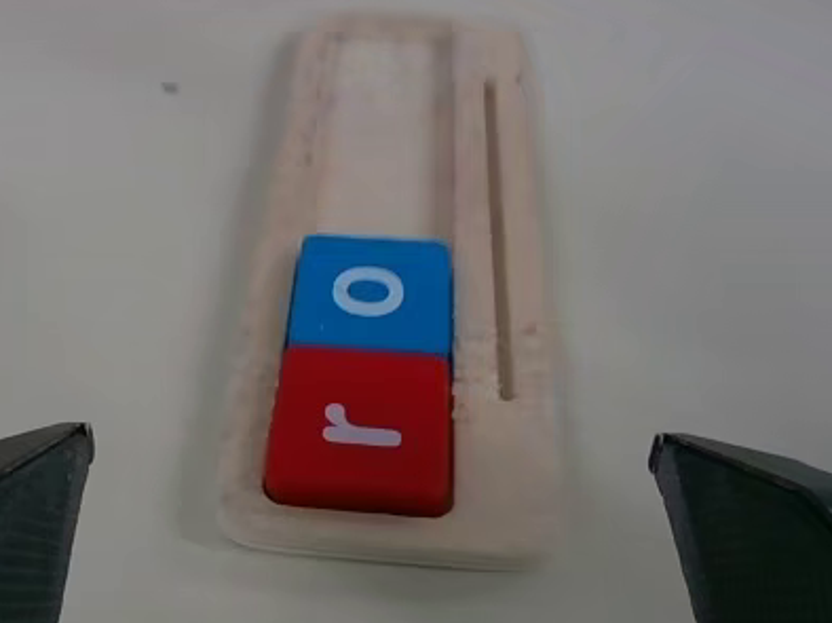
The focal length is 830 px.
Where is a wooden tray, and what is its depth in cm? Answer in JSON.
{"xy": [408, 138], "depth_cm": 22.2}
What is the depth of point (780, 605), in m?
0.075
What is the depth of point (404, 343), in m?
0.160
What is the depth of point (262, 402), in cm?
16.3
